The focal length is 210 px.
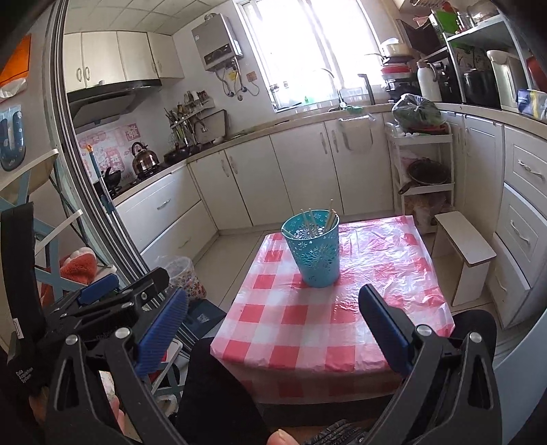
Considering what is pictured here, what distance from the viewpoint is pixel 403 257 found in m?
0.487

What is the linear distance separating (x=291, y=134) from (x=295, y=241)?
1.035 meters

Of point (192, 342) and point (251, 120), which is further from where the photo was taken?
point (251, 120)

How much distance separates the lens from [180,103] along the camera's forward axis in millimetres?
1786

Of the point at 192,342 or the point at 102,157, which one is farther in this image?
the point at 102,157

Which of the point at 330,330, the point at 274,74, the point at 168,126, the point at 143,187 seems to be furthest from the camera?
the point at 168,126

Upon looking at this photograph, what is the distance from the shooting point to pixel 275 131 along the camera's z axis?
127.7cm

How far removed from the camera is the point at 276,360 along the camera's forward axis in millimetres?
364

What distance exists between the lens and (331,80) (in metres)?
1.431

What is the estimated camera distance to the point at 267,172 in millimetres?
1460

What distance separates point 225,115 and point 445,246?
2039mm

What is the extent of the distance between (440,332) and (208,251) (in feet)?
5.709

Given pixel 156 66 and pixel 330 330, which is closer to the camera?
pixel 330 330

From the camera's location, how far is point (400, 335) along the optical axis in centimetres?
7.2

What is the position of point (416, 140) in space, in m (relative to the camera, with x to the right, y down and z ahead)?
(0.708, -0.443, 0.803)

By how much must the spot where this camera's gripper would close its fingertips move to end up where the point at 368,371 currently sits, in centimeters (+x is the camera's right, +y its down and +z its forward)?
(16.7, 21.8, 15.6)

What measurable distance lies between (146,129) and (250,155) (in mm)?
1285

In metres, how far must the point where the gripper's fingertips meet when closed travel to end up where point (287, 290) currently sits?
0.425

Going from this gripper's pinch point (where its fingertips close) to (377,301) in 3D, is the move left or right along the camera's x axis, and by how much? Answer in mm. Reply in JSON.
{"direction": "right", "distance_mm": 53}

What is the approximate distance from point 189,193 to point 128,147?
2.767 ft

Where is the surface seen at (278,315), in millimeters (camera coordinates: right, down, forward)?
(11, 204, 470)

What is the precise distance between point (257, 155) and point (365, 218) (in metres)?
0.891

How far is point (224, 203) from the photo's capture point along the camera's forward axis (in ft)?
5.618

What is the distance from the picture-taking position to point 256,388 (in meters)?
0.383

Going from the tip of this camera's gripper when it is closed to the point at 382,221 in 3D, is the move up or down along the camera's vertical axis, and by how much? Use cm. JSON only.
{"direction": "up", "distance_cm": 6.2}

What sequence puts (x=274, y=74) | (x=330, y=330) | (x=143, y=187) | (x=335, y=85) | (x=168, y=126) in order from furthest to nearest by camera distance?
(x=168, y=126), (x=274, y=74), (x=335, y=85), (x=143, y=187), (x=330, y=330)

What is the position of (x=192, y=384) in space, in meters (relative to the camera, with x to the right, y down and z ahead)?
(-0.186, 0.353, 0.355)
